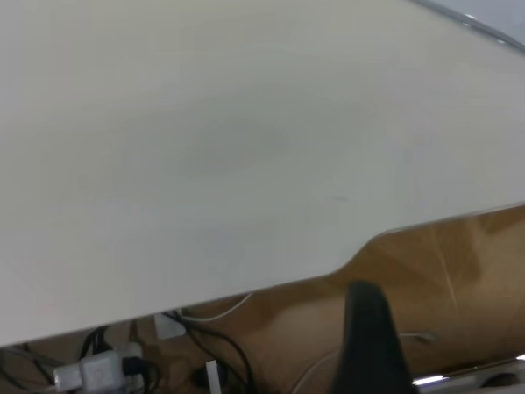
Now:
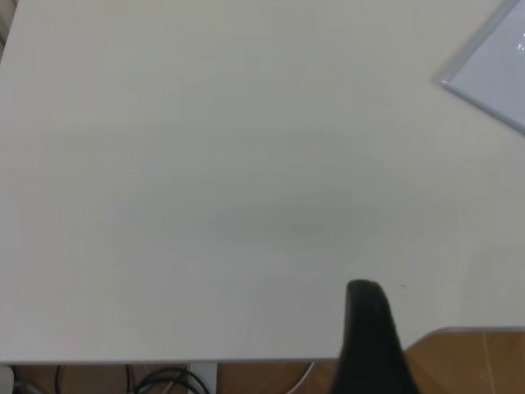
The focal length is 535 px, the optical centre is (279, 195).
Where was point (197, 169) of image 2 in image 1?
[98, 112]
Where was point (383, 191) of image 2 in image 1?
[305, 102]
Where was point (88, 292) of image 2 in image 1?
[9, 269]
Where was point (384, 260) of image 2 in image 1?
[316, 175]
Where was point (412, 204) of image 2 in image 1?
[337, 110]
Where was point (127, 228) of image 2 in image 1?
[34, 192]
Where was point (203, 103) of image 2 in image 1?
[88, 31]
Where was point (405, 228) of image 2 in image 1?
[333, 138]
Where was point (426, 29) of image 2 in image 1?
out of view
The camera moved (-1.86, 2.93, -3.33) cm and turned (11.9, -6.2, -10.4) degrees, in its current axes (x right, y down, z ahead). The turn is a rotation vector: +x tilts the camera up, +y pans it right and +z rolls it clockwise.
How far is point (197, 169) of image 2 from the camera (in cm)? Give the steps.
In image 1: (98, 112)
Lens distortion: small
Corrected for the turn = (98, 112) rotated by (-11.9, 6.2, 10.4) degrees = (170, 199)
Shift in y = 199 − 169 = 30 px
Pixels from centre = 199 − 195 = 4 px
Depth = (focal length × move down − pixels from centre × move ahead) ÷ shift = (535 × 2.93 − 4 × (-3.33)) ÷ 30 = (1567.55 − (-13.32)) ÷ 30 = 1580.87 ÷ 30 = 52.7 cm
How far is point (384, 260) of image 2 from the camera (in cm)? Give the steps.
In image 1: (316, 175)
Lens distortion: small
Corrected for the turn = (316, 175) rotated by (-11.9, 6.2, 10.4) degrees = (369, 300)
Shift in y = 300 − 260 = 40 px
Pixels from centre = 300 − 195 = 105 px
Depth = (focal length × move down − pixels from centre × move ahead) ÷ shift = (535 × 2.93 − 105 × (-3.33)) ÷ 40 = (1567.55 − (-349.65)) ÷ 40 = 1917.2 ÷ 40 = 47.9 cm
